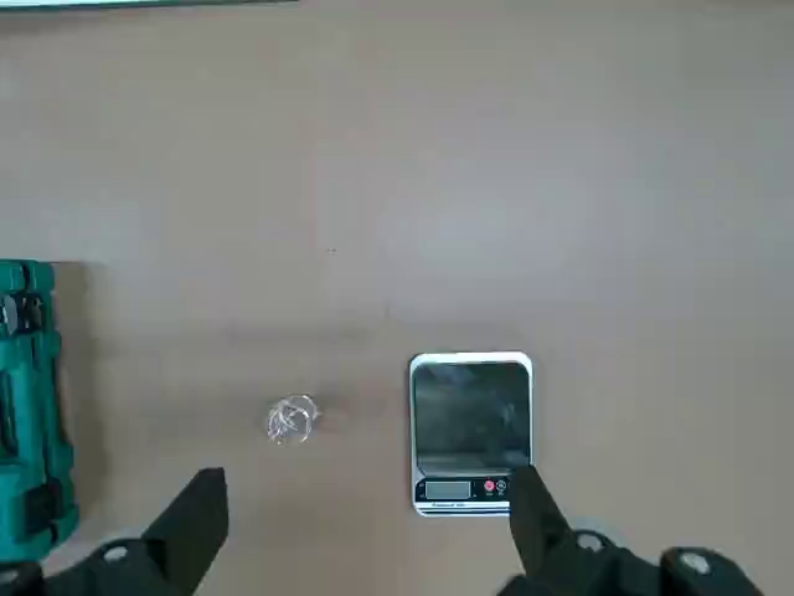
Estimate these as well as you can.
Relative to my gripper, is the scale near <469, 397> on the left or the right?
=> right
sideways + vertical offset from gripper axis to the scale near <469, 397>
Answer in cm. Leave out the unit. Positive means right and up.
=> 9.1, -10.9
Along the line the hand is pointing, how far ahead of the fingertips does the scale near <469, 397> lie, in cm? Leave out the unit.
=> 40.5
